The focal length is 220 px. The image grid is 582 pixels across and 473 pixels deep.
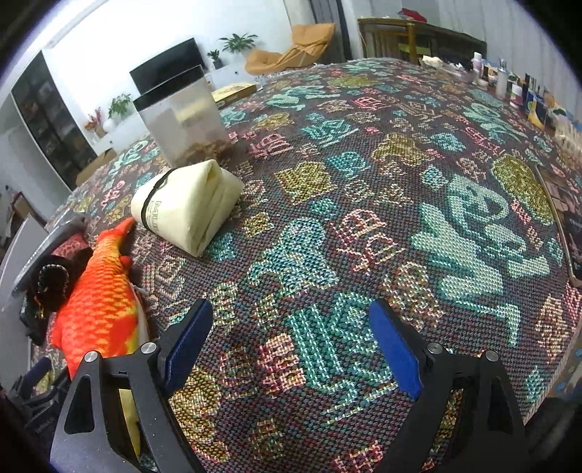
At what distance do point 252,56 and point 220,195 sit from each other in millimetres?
2227

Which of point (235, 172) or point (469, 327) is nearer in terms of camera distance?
point (469, 327)

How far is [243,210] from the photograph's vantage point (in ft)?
0.612

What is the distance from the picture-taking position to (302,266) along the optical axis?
14.2 cm

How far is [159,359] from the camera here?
6.2 centimetres

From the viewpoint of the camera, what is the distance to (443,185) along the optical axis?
152mm

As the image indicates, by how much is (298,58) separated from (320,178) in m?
1.850

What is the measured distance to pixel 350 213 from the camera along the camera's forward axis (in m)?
0.159

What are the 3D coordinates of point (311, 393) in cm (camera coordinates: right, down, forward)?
(1.2, 7.7, 9.5)

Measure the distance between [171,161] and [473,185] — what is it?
0.313m

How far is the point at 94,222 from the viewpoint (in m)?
0.266

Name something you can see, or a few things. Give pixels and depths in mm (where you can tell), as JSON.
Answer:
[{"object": "cream folded pillow", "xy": [185, 207], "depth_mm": 152}, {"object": "dark book", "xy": [567, 218]}, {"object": "fish plush", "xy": [97, 302]}, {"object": "clear container", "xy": [182, 113]}]

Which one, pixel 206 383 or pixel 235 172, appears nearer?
pixel 206 383

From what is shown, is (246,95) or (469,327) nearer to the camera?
(469,327)

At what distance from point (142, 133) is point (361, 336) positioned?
3.086 metres

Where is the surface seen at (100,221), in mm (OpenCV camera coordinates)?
(-294, -31, 261)

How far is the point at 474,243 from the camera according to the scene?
11.6cm

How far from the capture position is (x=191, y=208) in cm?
15.2
